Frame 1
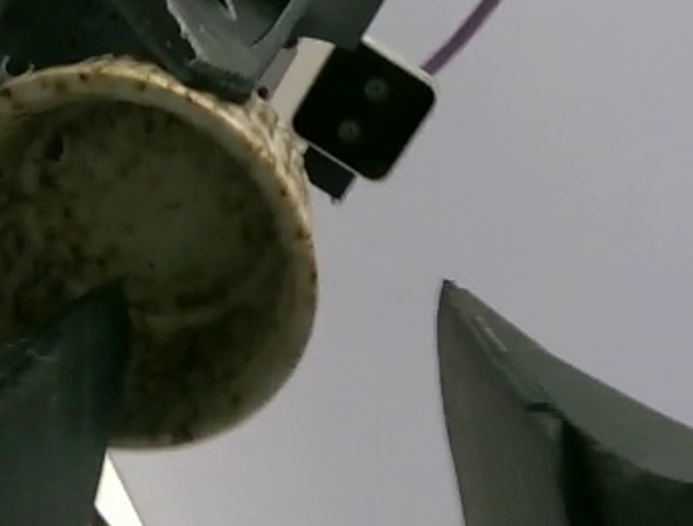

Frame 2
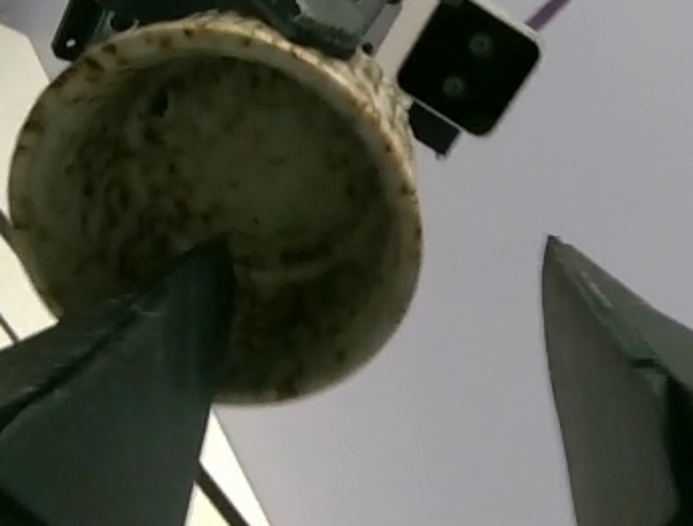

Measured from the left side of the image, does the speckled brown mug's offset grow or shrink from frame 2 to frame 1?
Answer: Shrink
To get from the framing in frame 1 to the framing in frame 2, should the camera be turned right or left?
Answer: Left
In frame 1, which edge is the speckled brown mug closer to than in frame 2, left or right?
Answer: Left
